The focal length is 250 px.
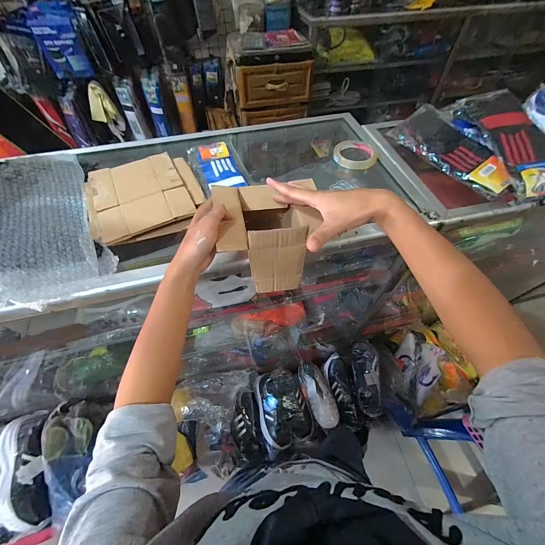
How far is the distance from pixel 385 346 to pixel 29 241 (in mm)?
1246

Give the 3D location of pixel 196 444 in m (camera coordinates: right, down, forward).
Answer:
(-0.266, 0.602, 0.885)

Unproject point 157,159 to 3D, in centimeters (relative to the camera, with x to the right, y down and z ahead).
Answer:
(-24.4, -24.1, 53.7)

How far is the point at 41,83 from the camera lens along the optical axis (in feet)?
4.398

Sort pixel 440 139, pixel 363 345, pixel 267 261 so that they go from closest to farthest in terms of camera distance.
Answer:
pixel 267 261 → pixel 440 139 → pixel 363 345

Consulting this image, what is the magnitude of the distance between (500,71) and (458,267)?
8.586ft

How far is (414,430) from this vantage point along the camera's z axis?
3.449ft

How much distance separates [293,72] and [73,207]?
137.3cm

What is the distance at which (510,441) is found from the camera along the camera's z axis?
213mm

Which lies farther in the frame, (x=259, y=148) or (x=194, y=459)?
(x=259, y=148)

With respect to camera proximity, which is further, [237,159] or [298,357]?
[298,357]

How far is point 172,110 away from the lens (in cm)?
161.2

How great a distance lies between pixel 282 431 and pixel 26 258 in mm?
918

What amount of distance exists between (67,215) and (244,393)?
2.622ft

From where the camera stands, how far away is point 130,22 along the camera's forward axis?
134.7 centimetres

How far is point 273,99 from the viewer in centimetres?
143.4

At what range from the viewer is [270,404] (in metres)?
0.976

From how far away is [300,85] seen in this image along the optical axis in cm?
139.3

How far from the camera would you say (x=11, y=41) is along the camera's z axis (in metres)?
1.200

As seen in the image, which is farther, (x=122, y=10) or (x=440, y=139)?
(x=122, y=10)

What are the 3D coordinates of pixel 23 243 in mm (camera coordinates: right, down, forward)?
(-420, -49, 427)

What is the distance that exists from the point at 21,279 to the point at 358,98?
2.037 meters

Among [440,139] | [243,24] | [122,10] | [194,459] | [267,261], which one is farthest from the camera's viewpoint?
[243,24]
